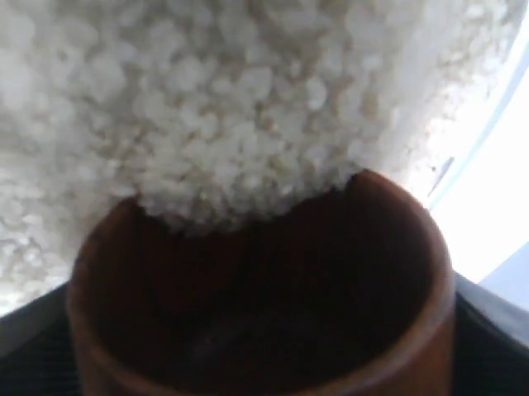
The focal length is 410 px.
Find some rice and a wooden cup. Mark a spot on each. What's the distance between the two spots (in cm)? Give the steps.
Rice: pixel (223, 110), depth ≈ 8.7 cm
Wooden cup: pixel (324, 300), depth ≈ 12.2 cm
Difference across the image ≈ 5.7 cm
Depth difference = 12.2 − 8.7 = 3.5 cm
Total distance = √(difference across the image² + depth difference²) = √(5.7² + 3.5²) = 6.7 cm
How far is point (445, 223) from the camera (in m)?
0.254
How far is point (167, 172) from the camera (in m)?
0.093
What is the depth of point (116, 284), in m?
0.092
